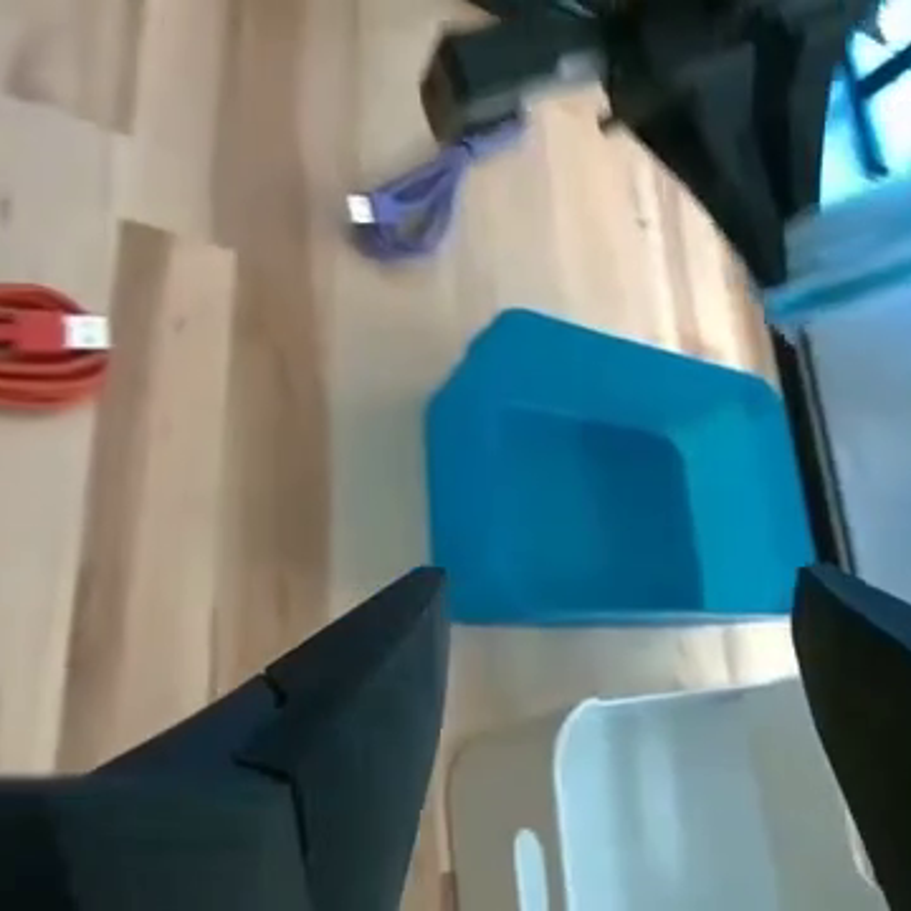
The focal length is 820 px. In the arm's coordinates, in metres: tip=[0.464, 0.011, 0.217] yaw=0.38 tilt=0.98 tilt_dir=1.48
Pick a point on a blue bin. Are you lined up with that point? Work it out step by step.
Blue bin: pixel (618, 514)
Going straight down, the gripper lands at: (220, 766)
Offset right in the image ≈ 0.174 m
Offset up in the image ≈ 0.134 m
Image right, in the arm's axes = (cos(yaw), sin(yaw)) = (cos(0.38), sin(0.38)) = (0.929, 0.371)
Image up, in the arm's axes = (-sin(yaw), cos(yaw)) = (-0.371, 0.929)
Move = offset right * image right + offset up * image up = 0.174 * (0.929, 0.371) + 0.134 * (-0.371, 0.929) = (0.112, 0.189) m
Goal = tip + move = (0.464, 0.011) + (0.112, 0.189) = (0.576, 0.200) m
Length of the move = sqrt(0.112^2 + 0.189^2) = 0.220 m
Lined up (within 0.02 m)? 0.220 >= 0.02, so no
